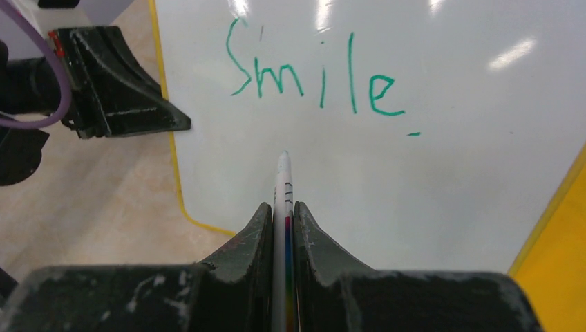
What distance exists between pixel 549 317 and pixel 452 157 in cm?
18.6

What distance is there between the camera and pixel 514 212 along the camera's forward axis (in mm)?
247

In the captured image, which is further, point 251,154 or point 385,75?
point 251,154

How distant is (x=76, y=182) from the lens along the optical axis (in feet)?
1.458

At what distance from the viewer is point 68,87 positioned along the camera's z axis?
0.860 feet

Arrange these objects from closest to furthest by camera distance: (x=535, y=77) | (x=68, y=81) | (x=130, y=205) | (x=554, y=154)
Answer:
(x=535, y=77) → (x=554, y=154) → (x=68, y=81) → (x=130, y=205)

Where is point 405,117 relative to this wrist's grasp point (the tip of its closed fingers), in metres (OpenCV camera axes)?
(0.094, -0.060, 0.089)

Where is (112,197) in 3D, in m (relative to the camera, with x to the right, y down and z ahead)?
(-0.258, 0.042, 0.425)

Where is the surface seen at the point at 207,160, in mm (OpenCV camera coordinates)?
(-93, -8, 324)

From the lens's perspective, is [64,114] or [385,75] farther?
[64,114]

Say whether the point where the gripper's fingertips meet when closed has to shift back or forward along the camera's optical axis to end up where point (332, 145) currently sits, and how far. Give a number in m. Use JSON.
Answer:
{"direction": "forward", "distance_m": 0.122}

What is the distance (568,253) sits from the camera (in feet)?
0.938

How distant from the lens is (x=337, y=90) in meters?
0.244

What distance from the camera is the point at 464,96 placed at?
21.4cm

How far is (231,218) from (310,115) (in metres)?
0.166

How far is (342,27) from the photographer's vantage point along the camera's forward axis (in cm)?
21.6

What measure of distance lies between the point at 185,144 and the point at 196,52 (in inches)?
4.03

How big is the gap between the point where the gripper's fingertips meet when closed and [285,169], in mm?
35

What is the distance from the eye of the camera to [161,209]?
16.08 inches

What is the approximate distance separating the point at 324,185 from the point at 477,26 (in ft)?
0.570

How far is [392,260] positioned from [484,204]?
105mm

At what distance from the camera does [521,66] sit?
0.631 ft

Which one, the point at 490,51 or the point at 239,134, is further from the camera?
the point at 239,134

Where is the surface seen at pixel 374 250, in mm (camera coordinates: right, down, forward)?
(84, 85, 310)

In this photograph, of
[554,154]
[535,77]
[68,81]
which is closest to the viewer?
[535,77]

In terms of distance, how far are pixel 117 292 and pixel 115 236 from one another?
43.6 centimetres

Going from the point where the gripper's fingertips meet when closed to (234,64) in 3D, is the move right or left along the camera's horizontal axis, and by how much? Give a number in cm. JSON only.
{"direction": "left", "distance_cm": 4.7}
